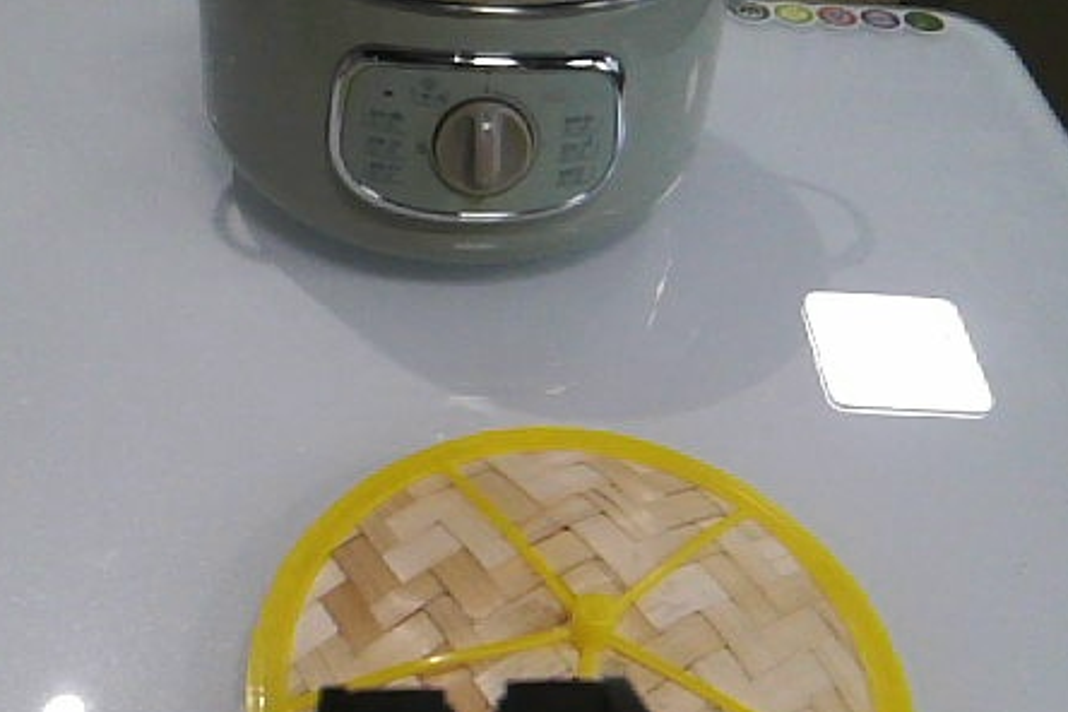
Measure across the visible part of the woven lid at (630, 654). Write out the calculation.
Actual size ≈ 21.5 cm
Edge pixels: (274, 586), (910, 708)
Size in the image = √((910 − 274)² + (708 − 586)²) = 648 px
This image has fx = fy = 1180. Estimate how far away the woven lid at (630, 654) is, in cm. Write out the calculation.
Distance from the camera = focal length × actual size ÷ size in the image = 1180 × 21.5 ÷ 648 = 39.2 cm
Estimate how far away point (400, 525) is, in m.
0.419
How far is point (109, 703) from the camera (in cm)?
39.1
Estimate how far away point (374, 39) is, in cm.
45.6
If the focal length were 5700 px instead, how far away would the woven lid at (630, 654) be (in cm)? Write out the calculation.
Distance from the camera = focal length × actual size ÷ size in the image = 5700 × 21.5 ÷ 648 = 189.1 cm
